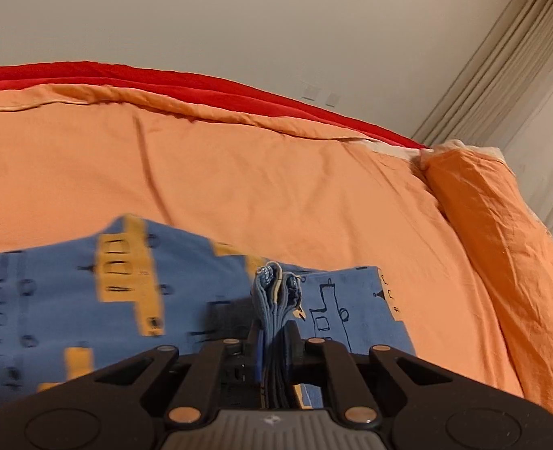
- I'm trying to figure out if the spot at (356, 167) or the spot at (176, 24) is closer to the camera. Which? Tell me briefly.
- The spot at (356, 167) is closer to the camera.
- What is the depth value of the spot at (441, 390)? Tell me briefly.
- Approximately 57 millimeters.
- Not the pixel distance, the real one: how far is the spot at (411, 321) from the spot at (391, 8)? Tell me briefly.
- Roughly 1666 millimeters.
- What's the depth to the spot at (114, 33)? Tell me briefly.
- About 893 millimeters.
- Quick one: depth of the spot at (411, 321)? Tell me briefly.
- 292 millimeters or so.
